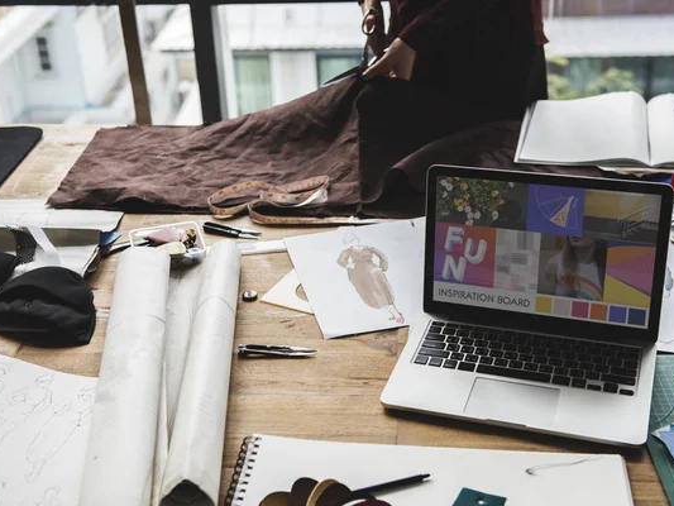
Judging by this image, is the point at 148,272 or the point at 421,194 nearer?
the point at 148,272

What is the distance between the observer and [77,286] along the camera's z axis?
1266mm

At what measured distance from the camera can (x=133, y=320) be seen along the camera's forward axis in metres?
1.13

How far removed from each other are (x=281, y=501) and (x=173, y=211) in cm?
83

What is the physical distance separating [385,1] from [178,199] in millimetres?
1084

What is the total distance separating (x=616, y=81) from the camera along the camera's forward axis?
2.83 m

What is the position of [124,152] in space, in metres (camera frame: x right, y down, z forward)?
(-0.46, -0.22, 1.84)

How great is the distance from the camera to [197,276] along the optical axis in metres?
1.33

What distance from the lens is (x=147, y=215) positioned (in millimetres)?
1588

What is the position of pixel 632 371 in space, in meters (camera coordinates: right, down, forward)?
(0.36, 0.15, 1.04)

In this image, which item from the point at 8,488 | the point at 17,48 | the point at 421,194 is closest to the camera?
the point at 8,488

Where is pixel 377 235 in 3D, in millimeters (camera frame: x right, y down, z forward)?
(69, -29, 1437)

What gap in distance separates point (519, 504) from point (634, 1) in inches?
86.3

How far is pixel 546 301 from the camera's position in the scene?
1.11 metres

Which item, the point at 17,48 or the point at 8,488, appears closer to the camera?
the point at 8,488

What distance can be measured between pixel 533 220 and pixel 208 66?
1.60 meters

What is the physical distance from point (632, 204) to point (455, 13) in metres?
0.82

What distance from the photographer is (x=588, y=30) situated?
2680mm

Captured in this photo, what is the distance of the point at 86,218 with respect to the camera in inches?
61.3

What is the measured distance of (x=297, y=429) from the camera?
3.29ft

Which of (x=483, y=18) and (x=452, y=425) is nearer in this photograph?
(x=452, y=425)

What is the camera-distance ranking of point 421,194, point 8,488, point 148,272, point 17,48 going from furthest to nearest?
1. point 17,48
2. point 421,194
3. point 148,272
4. point 8,488

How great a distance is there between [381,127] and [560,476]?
992 millimetres
